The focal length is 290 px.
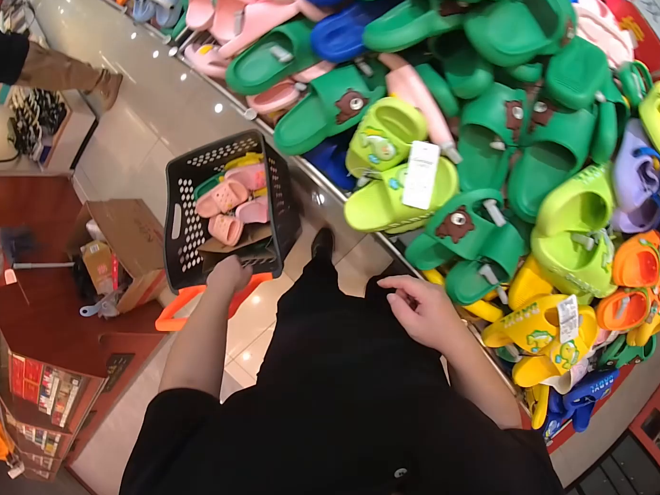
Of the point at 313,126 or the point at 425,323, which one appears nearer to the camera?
the point at 425,323

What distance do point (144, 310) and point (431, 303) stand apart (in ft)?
5.739

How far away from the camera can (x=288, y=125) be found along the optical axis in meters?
0.472

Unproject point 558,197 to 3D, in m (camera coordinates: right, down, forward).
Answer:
(0.306, -0.066, 0.295)

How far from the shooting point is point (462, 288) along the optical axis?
45.4 cm

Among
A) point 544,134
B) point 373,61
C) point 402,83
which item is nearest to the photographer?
point 544,134

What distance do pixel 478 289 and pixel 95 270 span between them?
152.9 centimetres

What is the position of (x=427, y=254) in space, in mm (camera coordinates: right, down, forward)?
(163, 11, 470)

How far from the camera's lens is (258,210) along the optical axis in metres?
1.052

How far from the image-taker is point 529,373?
458mm

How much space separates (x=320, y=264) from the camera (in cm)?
123.4

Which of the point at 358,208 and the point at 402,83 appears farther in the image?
the point at 358,208

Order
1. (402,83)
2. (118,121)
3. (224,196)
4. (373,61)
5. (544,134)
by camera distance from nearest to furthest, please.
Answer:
(544,134) < (402,83) < (373,61) < (224,196) < (118,121)

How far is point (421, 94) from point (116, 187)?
6.872ft

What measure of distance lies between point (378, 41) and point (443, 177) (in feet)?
0.733

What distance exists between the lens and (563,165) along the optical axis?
0.302 m

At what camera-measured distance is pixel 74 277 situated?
3.202 ft

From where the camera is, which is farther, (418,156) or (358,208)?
(358,208)

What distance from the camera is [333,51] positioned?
1.267 ft

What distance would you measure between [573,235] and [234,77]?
2.030 ft

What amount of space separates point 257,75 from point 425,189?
0.327 meters

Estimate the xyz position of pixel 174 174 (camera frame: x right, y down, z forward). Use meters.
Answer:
(-0.552, -0.264, 0.915)

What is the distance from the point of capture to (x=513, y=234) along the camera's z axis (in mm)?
395
